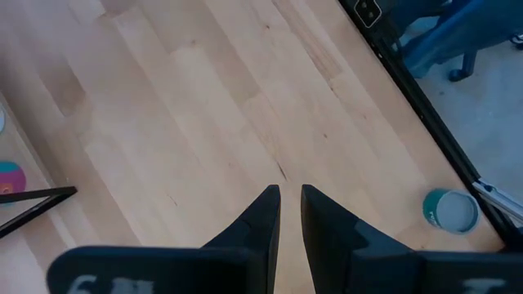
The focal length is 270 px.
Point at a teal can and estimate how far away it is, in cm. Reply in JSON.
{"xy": [451, 207], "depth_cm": 38.5}
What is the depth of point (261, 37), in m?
0.43
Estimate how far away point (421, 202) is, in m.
0.41
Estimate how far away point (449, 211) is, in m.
0.39
